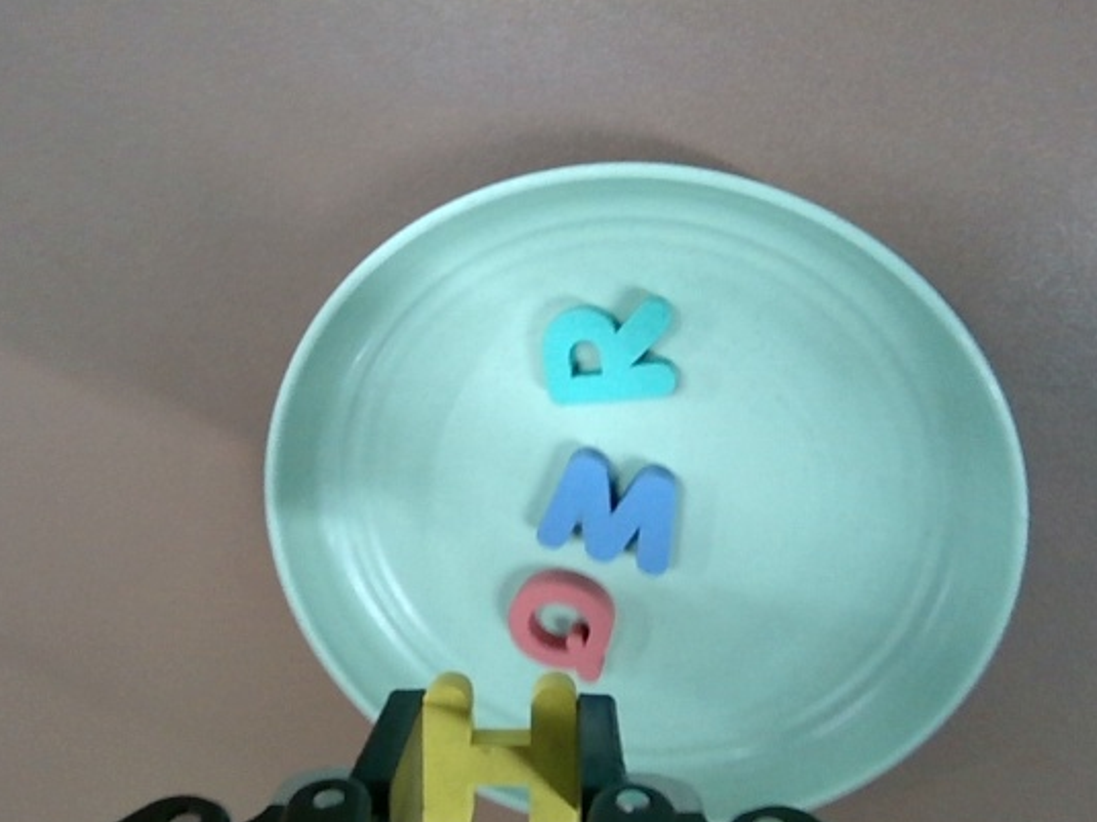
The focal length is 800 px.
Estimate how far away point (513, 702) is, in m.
0.261
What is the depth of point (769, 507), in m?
0.224
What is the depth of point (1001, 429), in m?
0.182
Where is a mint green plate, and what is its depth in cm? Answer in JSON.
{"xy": [827, 607], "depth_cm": 23.3}
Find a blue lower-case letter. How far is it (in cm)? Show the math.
Position in the image: (640, 519)
Edge pixels: (553, 493), (673, 524)
Span in pixels = sqrt((673 - 553)^2 + (524 - 493)^2) = 124 px
Actual span: about 3.4 cm
Distance = focal length * actual span / span in pixels = 800 * 3.4 / 124 = 21.9 cm
